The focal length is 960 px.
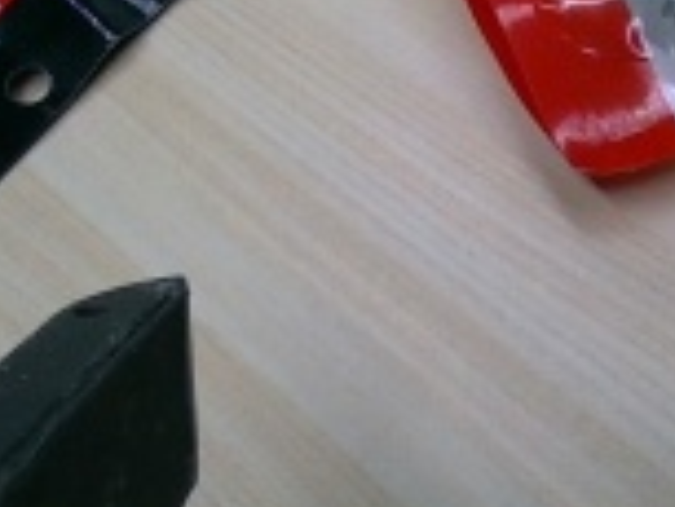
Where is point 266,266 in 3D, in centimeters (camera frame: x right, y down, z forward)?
(-1.1, 0.2, 16.2)

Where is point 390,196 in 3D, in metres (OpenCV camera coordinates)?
(0.009, -0.010, 0.163)

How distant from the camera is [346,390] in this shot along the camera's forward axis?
0.146 m

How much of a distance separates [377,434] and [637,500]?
38 millimetres

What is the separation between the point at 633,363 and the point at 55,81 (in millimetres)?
119

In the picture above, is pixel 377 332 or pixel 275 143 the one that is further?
pixel 275 143

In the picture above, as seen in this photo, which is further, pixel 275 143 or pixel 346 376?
pixel 275 143

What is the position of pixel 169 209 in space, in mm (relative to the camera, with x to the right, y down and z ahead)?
(-28, -8, 172)

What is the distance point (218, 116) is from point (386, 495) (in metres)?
0.080

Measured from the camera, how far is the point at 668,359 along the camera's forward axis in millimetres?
137

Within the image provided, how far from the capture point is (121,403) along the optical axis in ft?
0.265

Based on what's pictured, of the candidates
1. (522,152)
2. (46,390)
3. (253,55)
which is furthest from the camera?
(253,55)

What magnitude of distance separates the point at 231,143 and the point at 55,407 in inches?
4.30

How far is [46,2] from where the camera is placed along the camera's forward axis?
0.636 feet

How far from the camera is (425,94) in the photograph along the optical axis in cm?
17.3

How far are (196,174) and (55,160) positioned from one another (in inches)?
1.11

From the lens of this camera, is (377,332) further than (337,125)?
No

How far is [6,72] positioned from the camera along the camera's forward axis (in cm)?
18.9

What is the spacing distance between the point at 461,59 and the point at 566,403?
0.071 metres

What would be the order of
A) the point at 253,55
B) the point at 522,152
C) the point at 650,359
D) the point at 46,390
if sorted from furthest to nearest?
the point at 253,55
the point at 522,152
the point at 650,359
the point at 46,390

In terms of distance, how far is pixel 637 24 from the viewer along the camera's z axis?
0.153 m

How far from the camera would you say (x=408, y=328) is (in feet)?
0.491

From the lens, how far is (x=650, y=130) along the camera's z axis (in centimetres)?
14.9
